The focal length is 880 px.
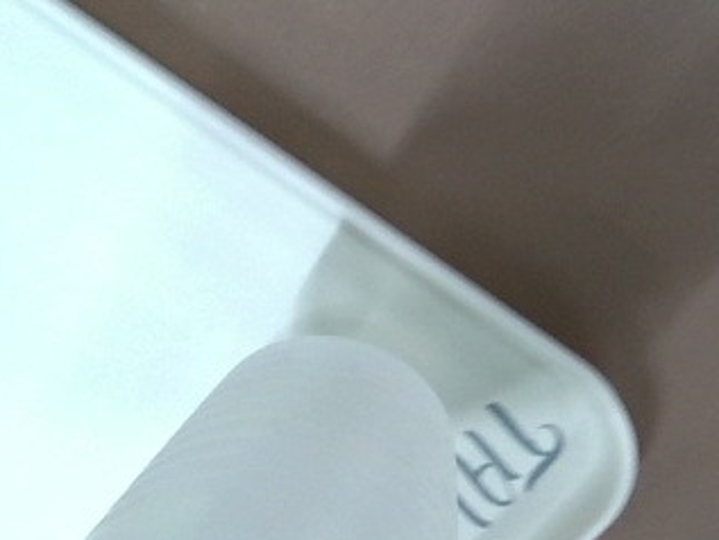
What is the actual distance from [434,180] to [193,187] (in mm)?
58

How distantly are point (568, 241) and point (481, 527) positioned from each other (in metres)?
0.087

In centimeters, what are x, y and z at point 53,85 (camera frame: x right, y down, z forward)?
(-7.0, -4.2, 22.1)

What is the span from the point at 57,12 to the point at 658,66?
0.134m

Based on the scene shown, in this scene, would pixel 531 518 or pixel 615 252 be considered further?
pixel 531 518

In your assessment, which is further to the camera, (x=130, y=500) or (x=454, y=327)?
(x=454, y=327)

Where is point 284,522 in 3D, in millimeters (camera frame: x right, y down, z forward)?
(-11, 38, 134)

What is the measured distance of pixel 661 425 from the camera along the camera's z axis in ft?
0.731

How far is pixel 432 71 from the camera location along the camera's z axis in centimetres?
20.4

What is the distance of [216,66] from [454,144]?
5.8 cm

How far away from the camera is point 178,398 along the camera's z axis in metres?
0.248

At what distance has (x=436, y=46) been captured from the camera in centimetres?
20.1

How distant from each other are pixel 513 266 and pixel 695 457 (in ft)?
0.241

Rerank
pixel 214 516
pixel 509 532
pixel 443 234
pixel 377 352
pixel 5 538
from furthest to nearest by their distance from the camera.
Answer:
pixel 5 538, pixel 509 532, pixel 443 234, pixel 377 352, pixel 214 516

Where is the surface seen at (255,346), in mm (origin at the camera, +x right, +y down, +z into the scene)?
(-26, 20, 236)

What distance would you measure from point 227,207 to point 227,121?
0.022 metres

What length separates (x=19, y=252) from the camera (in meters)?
0.241

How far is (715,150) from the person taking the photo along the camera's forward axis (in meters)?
0.194

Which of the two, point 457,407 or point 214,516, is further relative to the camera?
point 457,407

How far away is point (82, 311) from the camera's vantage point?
0.799 feet

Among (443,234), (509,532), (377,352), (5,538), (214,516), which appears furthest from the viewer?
(5,538)

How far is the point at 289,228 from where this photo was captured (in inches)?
8.72

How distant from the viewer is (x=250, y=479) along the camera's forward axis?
14.3 cm
